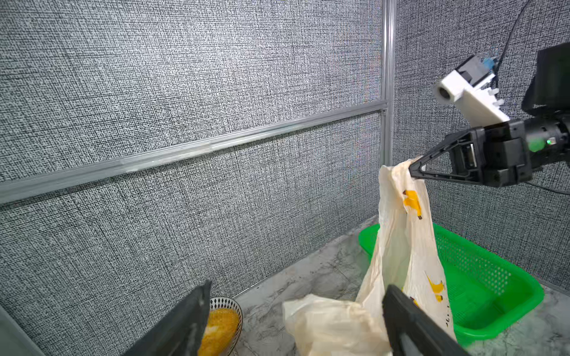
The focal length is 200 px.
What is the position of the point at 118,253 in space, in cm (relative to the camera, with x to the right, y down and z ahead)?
(-42.8, 16.8, 49.2)

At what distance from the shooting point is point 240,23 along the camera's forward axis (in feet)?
1.65

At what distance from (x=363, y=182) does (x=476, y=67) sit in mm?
667

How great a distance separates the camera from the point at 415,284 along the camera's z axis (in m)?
0.25

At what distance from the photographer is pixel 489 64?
0.25 meters

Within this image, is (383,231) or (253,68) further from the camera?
(253,68)

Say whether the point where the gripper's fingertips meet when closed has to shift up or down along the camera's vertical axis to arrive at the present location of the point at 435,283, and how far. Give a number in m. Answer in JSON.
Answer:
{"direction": "down", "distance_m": 0.077}

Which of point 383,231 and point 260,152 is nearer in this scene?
point 383,231

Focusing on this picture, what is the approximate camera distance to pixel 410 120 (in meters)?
0.78

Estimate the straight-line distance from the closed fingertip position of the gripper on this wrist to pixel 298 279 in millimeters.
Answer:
626

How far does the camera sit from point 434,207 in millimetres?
796

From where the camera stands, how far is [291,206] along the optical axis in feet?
2.38

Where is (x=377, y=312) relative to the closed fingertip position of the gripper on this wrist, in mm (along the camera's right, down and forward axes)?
(86, 74, 106)

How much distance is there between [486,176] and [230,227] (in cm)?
59.4

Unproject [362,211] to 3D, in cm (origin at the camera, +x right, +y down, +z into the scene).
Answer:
(33.2, 12.9, 92.6)

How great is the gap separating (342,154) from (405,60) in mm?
385

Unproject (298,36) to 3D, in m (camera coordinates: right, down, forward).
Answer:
(0.020, -0.402, 0.587)

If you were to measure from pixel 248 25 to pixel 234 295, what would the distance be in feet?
2.50

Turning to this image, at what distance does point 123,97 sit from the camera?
424 mm

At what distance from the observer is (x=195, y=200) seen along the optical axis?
55.9cm

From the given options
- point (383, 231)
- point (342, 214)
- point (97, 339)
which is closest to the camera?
point (383, 231)

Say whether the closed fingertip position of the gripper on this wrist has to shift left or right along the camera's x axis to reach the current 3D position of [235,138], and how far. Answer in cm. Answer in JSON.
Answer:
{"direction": "left", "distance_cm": 15.5}

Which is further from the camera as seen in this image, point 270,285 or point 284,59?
point 270,285

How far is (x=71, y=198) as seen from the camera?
1.400ft

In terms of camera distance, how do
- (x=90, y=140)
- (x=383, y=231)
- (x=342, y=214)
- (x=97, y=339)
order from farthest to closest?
(x=342, y=214) > (x=97, y=339) > (x=90, y=140) > (x=383, y=231)

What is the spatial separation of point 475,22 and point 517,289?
2.169 ft

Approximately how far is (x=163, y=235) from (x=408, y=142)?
91.1 centimetres
